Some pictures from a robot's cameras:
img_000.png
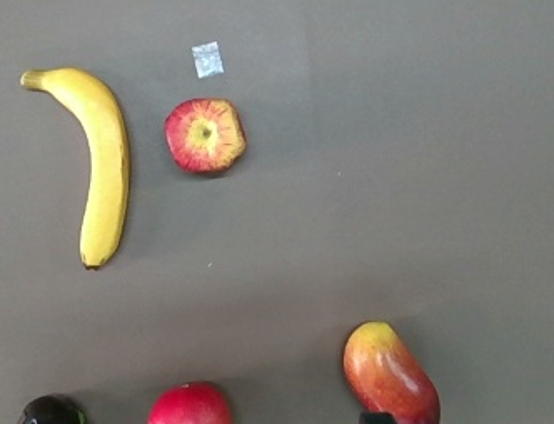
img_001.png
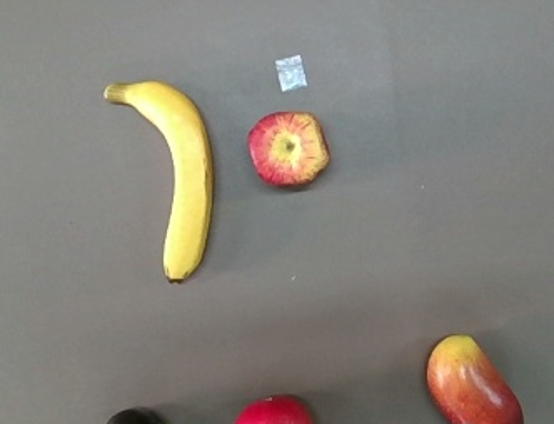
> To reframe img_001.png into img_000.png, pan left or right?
right
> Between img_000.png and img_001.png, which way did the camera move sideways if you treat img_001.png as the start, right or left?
right
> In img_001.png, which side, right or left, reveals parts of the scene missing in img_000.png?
left
